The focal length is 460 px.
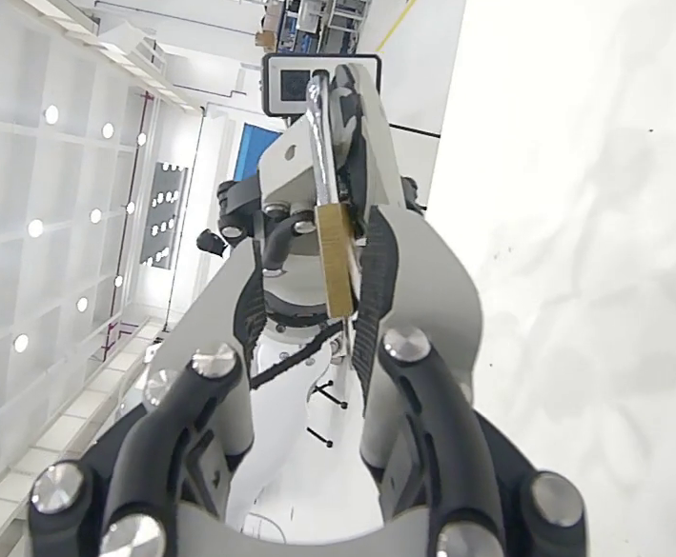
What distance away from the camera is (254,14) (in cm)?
480.2

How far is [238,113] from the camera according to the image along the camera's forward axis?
248.44 inches

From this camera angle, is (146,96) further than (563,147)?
Yes

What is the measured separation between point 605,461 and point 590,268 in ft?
0.364

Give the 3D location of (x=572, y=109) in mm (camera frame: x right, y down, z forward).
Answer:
(172, -122, 329)

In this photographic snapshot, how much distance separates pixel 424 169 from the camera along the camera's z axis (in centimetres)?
212.4

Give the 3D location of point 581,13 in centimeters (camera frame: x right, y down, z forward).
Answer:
(18.2, -19.5, 32.9)

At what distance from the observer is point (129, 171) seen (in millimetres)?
6285

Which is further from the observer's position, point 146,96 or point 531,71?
point 146,96

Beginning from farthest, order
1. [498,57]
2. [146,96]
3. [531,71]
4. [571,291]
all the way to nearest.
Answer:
[146,96] > [498,57] > [531,71] > [571,291]

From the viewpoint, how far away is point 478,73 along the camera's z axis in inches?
19.53

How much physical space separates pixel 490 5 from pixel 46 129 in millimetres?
5323

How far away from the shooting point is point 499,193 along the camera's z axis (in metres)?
0.422

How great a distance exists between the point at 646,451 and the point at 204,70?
264.41 inches

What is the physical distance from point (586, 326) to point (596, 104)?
0.146 m

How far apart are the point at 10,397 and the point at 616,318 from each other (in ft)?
19.861

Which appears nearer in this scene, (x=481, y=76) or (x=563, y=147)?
(x=563, y=147)

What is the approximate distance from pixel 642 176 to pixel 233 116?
6.700 metres

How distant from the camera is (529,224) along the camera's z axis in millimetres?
369

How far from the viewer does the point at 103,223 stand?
601.0 cm

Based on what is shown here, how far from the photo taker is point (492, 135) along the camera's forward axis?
1.474 feet

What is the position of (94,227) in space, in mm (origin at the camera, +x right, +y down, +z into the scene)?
(-3219, -715, 5907)

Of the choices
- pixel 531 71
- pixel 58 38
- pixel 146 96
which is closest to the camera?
pixel 531 71
